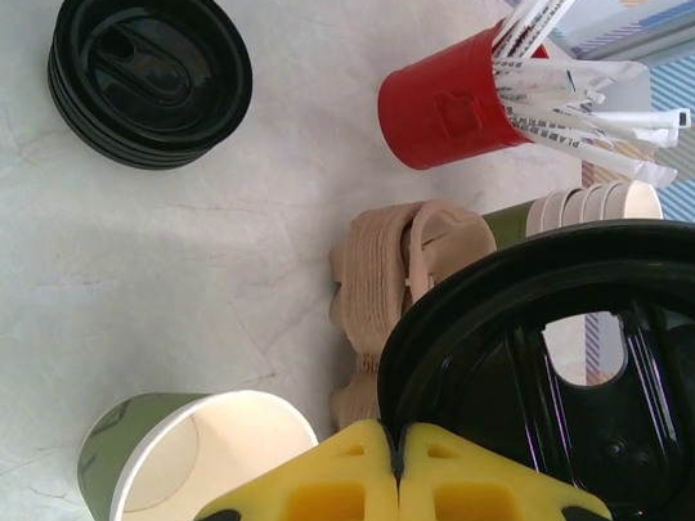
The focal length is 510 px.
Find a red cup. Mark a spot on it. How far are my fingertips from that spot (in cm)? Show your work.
Where the fingertips would meet: pixel (398, 454), depth: about 9.3 cm
Red cup: pixel (443, 116), depth: about 38.6 cm
Forward = object depth - fingertip depth = 38.6 - 9.3 = 29.3 cm
Right of the fingertips: about 3.7 cm
Down from the fingertips: about -14.7 cm
Distance = sqrt(forward^2 + right^2 + down^2) = sqrt(29.3^2 + 3.7^2 + (-14.7)^2) = 33.0 cm
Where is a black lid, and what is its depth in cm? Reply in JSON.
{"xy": [151, 71], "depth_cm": 25.7}
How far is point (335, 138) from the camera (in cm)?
39.5
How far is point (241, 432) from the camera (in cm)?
25.7
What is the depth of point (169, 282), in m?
0.295
